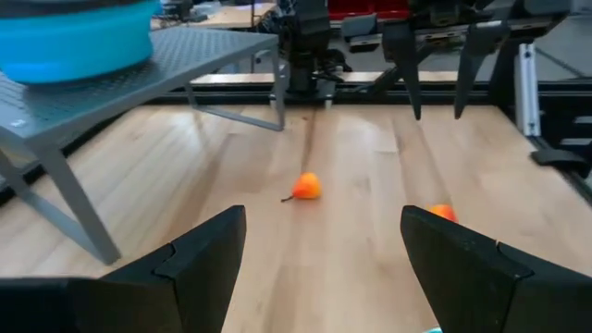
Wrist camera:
Does a 0.02 meters opening suffice to grasp the tiny orange pear-shaped fruit at pixel x=307, y=186 across its width?
No.
Estimate, in the real 3D scene, the distance from the blue bowl at pixel x=62, y=47 to the tiny orange pear-shaped fruit at pixel x=307, y=186.
approx 0.270 meters
Give me the range from the camera to the tiny orange pear-shaped fruit at pixel x=307, y=186.
Around 0.360 meters.
